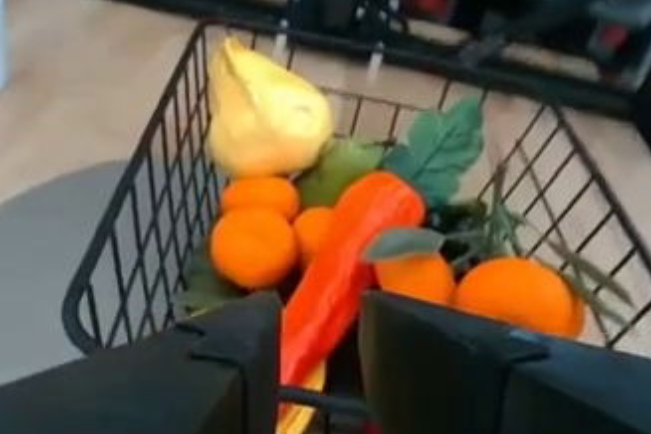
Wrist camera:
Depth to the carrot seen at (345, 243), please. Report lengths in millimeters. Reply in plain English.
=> The estimated depth of the carrot seen at (345, 243) from the camera is 295 millimeters.
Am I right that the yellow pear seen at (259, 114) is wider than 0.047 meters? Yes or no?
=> Yes
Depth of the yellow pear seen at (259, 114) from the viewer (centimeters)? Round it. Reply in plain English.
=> From the lens, the yellow pear seen at (259, 114) is about 36 centimeters away.
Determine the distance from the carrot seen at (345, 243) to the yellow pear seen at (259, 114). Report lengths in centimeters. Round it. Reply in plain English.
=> Measured in 3D, the distance from the carrot seen at (345, 243) to the yellow pear seen at (259, 114) is 10 centimeters.
